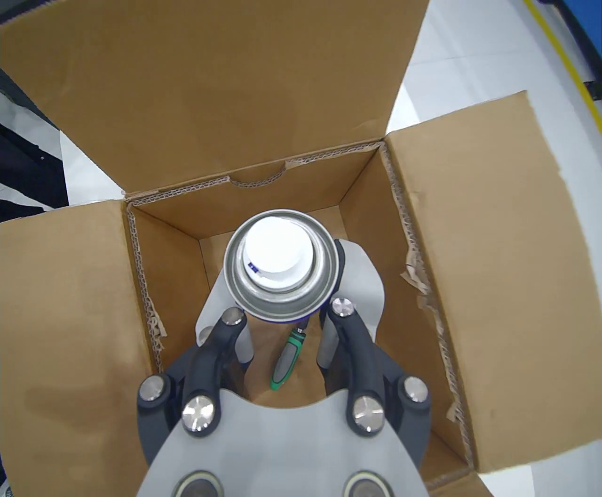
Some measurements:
distance from the open cardboard box at (x=234, y=93) to the metal spray can at (x=280, y=264)?
Answer:
0.114 metres.
Estimate depth: the metal spray can at (x=280, y=264).
Answer:
0.082 metres.
What's the camera depth reading for the open cardboard box at (x=234, y=93)?
Answer:
0.131 metres.
between pixel (x=201, y=263) and pixel (x=498, y=243) which is further from camera
Answer:
Pixel (x=201, y=263).
Does pixel (x=211, y=316) lie farther from the camera than pixel (x=309, y=97)?
Answer:
No.
Give me the direct distance from pixel (x=178, y=248) to pixel (x=65, y=386).
Answer:
0.148 metres.
Which has more distance from the camera: pixel (x=65, y=386) or pixel (x=220, y=45)?
Answer:
Pixel (x=65, y=386).
